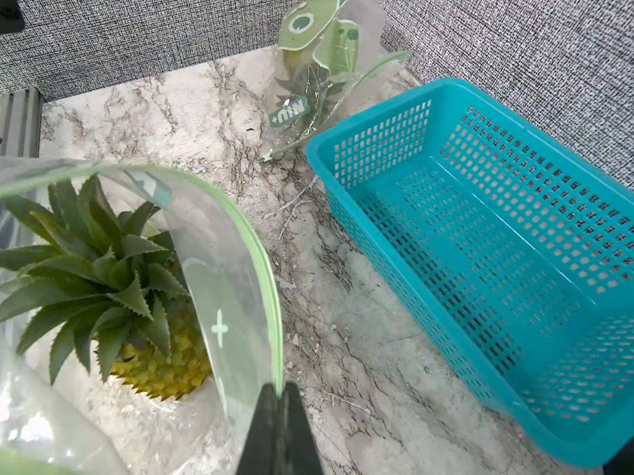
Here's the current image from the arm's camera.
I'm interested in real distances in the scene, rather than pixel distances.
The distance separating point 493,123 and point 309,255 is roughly 11.5 in.
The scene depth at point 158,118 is 21.1 in.
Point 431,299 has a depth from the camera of 11.3 in.
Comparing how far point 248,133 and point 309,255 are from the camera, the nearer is point 309,255.
